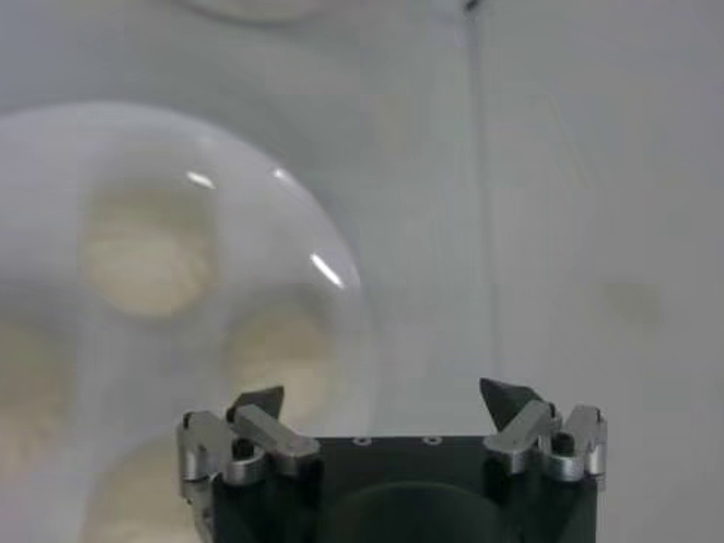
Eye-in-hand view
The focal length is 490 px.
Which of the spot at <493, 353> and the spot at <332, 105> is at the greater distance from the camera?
the spot at <493, 353>
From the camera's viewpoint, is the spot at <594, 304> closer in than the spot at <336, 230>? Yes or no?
no
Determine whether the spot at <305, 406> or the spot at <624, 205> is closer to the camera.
the spot at <305, 406>
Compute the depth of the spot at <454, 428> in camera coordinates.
roughly 0.44 m
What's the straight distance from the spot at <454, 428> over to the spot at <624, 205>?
roughly 0.24 m
